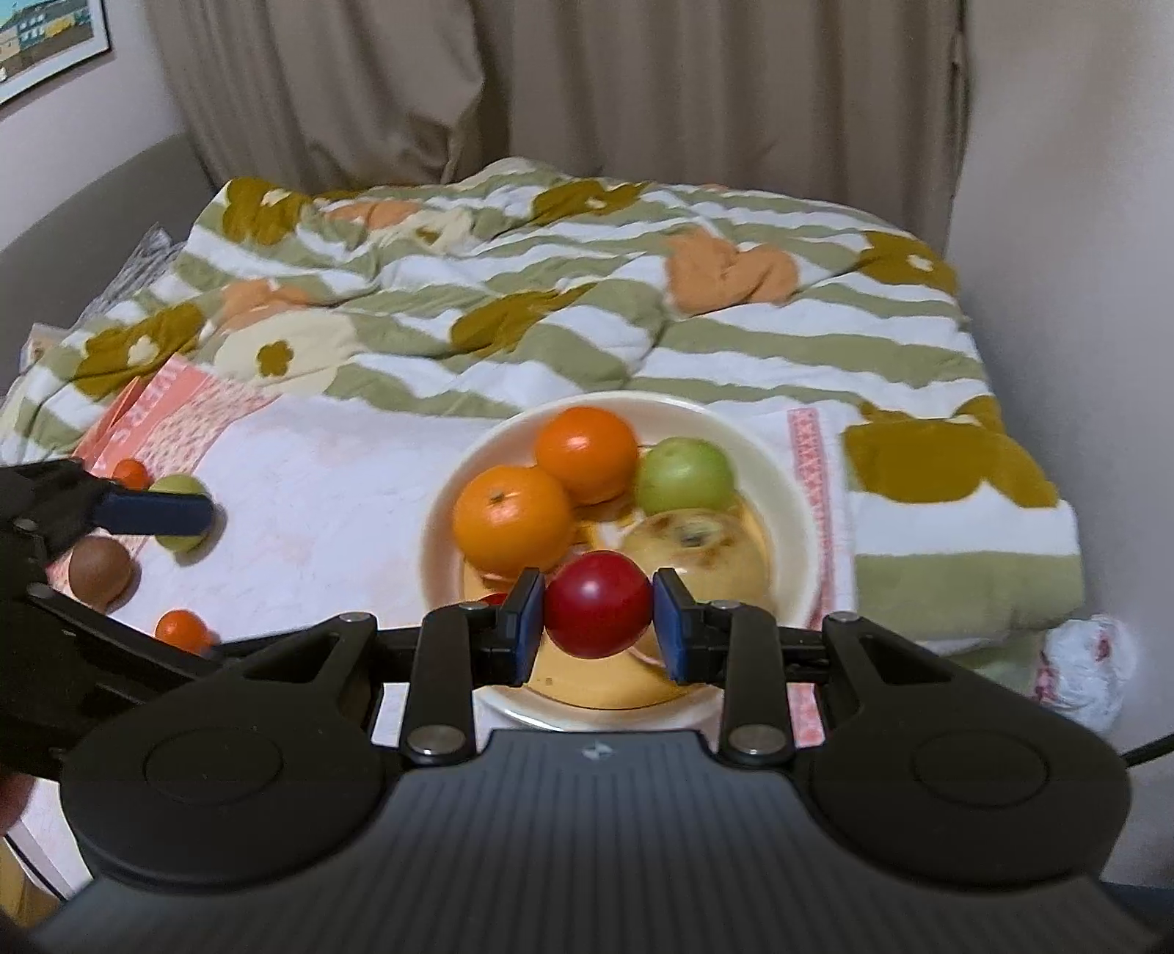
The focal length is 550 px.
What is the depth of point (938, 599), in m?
0.37
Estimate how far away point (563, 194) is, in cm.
107.9
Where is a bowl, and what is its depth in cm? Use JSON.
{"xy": [625, 690], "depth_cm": 23.2}
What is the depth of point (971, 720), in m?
0.05
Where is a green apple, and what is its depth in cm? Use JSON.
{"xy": [682, 472], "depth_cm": 26.4}
